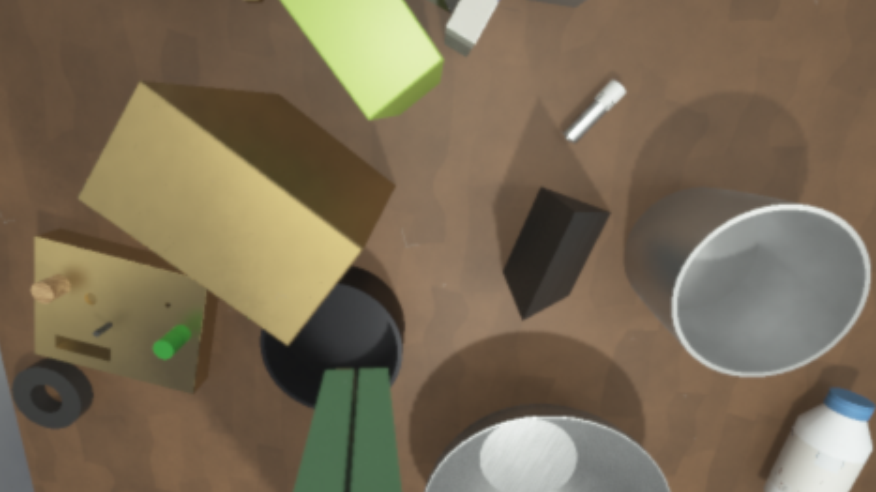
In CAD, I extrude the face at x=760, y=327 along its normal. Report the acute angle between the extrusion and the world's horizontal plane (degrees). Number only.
3

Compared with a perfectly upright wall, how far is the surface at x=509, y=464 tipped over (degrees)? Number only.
90

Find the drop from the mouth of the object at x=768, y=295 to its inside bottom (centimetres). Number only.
10

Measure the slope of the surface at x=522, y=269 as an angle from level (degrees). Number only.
90

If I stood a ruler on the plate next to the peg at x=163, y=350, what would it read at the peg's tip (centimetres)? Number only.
3

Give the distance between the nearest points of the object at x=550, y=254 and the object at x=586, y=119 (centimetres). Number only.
4

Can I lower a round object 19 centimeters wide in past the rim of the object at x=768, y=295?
No.

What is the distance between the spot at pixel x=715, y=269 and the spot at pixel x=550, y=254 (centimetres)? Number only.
19

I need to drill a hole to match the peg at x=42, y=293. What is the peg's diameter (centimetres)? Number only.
2

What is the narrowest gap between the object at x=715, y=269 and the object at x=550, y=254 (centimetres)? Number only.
2

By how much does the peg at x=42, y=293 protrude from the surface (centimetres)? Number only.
2

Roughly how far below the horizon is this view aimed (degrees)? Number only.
75

